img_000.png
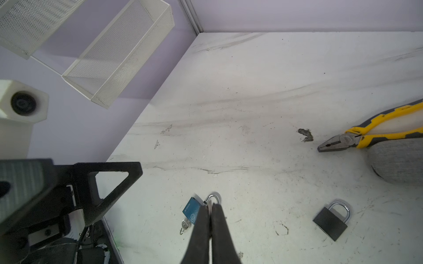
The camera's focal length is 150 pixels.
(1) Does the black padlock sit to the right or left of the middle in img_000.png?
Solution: right
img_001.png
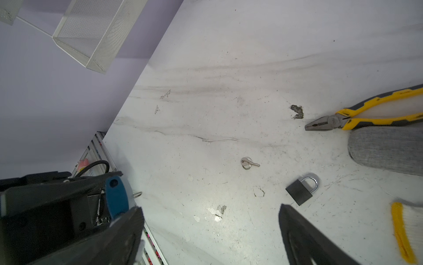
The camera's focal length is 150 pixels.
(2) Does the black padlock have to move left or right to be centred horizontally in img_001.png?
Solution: left
